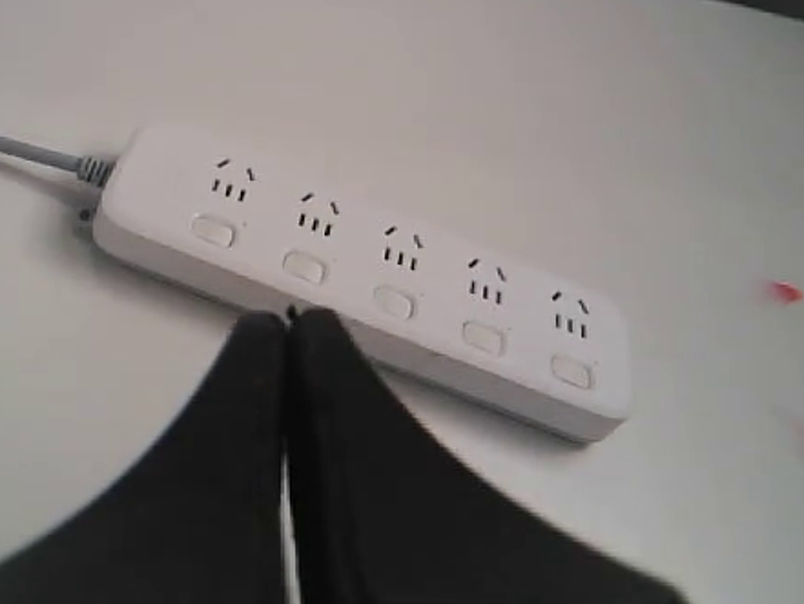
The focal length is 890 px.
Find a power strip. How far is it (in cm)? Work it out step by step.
Position in the image: (230, 223)
Opposite edges: (112, 175), (630, 383)
Apparent span = sqrt((630 - 112)^2 + (383 - 175)^2) = 558 px
Real span: about 23.8 cm
Distance from the camera = focal length * real span / apparent span = 890 * 23.8 / 558 = 38.0 cm
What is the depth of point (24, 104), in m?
0.419
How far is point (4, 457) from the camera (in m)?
0.315
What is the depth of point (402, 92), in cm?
51.2
